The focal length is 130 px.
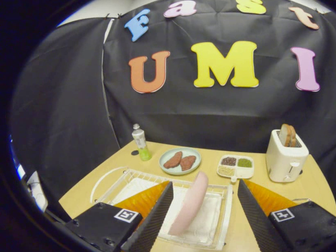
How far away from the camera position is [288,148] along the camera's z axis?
29.6 cm

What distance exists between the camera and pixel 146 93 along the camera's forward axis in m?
0.838

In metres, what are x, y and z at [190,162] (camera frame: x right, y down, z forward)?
(0.095, 0.191, 0.574)

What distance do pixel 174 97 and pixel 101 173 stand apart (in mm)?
635

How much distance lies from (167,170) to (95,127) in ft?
2.204

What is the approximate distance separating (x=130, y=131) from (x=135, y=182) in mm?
605

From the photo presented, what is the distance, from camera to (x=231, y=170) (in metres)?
0.470

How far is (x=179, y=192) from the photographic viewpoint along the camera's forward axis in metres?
0.412

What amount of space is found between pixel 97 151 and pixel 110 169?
348mm

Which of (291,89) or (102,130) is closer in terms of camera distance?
(291,89)

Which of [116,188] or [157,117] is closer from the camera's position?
[116,188]

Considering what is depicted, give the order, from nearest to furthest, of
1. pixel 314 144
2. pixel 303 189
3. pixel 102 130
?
1. pixel 303 189
2. pixel 314 144
3. pixel 102 130

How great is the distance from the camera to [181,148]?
0.706 m

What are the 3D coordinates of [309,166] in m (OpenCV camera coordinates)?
(0.633, 0.217, 0.310)

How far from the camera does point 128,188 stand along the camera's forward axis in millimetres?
473

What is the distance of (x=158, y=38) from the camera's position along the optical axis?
0.658 metres

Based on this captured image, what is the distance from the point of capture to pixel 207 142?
767 millimetres
